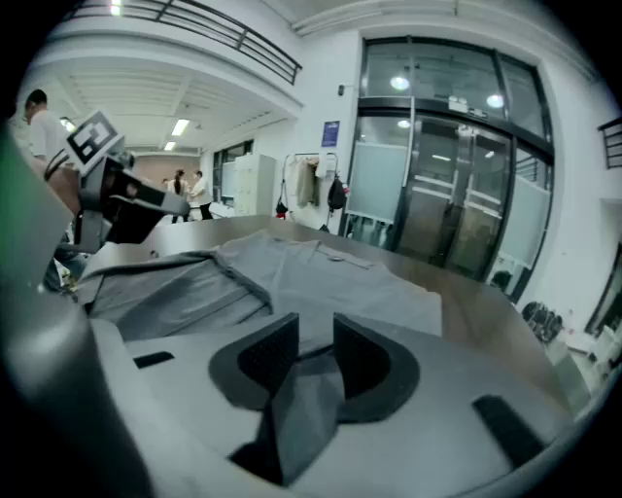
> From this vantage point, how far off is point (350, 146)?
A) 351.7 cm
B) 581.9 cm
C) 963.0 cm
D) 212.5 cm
D) 212.5 cm
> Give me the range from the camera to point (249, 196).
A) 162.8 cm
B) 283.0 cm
B) 283.0 cm
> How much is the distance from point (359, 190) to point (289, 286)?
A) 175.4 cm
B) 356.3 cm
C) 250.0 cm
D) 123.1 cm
C) 250.0 cm
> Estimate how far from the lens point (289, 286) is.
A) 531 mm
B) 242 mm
B) 242 mm
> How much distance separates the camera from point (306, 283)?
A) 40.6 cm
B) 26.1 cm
B) 26.1 cm
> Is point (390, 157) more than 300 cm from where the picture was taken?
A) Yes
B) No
B) No
